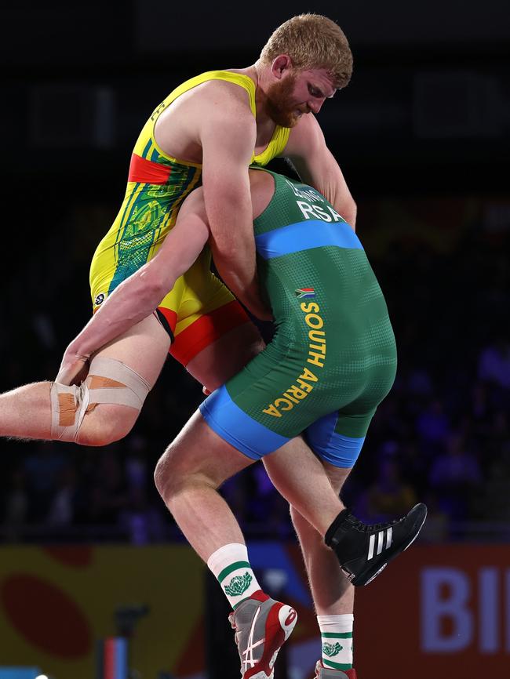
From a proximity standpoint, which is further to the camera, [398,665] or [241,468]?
[398,665]

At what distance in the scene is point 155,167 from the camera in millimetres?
5914

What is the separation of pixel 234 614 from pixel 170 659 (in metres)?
7.04

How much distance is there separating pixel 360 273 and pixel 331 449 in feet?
1.93

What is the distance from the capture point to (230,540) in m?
5.55

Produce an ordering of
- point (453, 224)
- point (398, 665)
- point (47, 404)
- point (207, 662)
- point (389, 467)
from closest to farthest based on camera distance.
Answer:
point (47, 404)
point (207, 662)
point (398, 665)
point (389, 467)
point (453, 224)

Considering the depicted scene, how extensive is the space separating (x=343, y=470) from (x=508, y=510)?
7839 millimetres

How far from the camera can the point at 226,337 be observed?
6156 millimetres

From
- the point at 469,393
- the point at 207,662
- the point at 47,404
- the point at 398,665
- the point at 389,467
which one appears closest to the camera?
the point at 47,404

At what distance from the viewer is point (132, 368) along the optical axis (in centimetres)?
559

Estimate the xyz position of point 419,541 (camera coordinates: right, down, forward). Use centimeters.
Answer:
(95, 116, 1242)

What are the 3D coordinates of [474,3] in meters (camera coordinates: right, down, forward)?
(1.57, -2.41, 15.45)

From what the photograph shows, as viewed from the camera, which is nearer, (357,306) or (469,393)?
(357,306)

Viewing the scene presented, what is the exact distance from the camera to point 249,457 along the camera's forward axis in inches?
222

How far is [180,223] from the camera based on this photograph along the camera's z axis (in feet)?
18.5

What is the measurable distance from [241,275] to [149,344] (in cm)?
30

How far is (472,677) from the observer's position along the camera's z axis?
38.9 ft

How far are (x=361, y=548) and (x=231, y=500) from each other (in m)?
9.37

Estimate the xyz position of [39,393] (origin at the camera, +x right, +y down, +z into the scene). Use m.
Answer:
(-0.55, 0.14, 5.48)

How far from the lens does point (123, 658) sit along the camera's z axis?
848 centimetres

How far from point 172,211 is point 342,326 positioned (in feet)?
2.30

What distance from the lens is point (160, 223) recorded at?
19.4 ft
